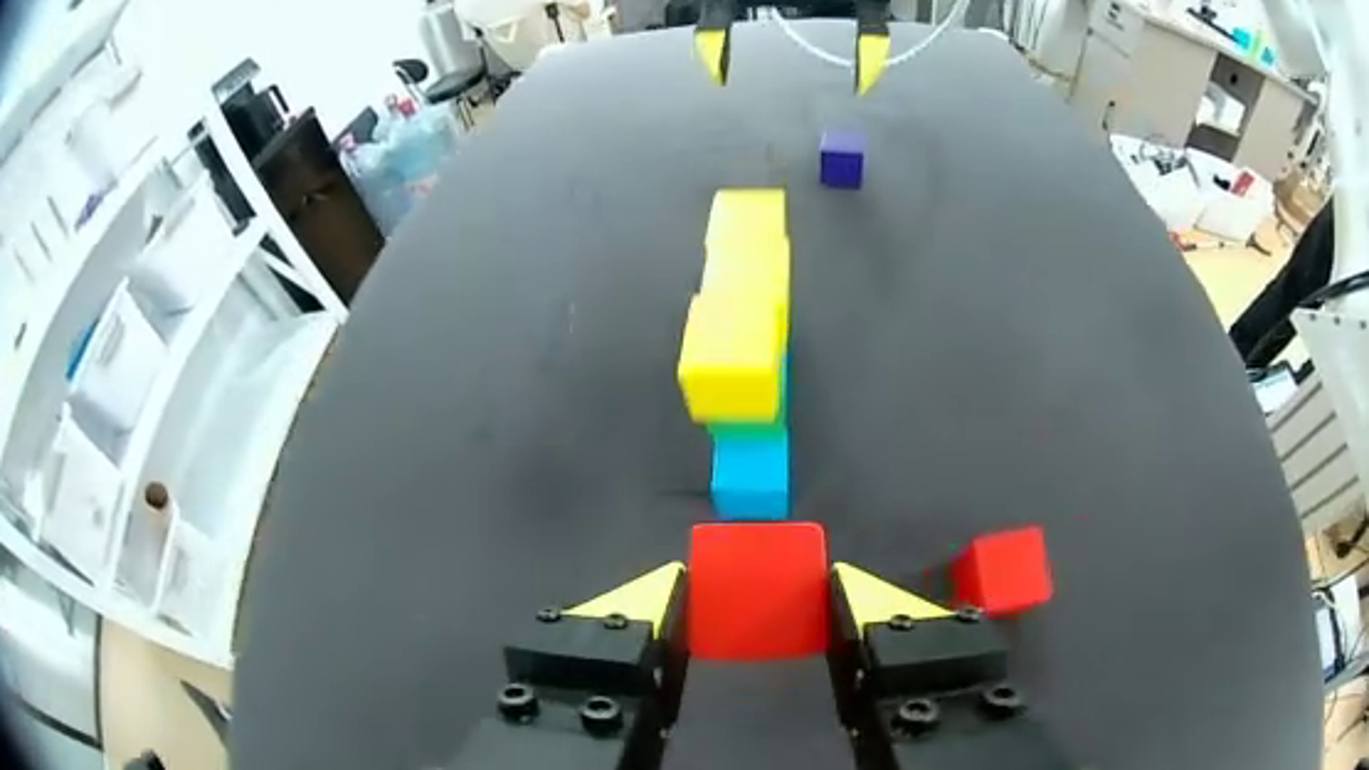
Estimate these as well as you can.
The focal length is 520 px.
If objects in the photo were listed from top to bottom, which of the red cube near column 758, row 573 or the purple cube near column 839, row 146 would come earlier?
The purple cube
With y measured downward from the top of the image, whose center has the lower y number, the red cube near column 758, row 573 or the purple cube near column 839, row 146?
The purple cube
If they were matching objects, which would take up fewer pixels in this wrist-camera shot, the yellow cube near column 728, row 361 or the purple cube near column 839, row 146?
The purple cube
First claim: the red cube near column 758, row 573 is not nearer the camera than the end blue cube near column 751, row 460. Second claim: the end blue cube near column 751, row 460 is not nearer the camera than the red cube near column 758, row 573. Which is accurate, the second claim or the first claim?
The second claim
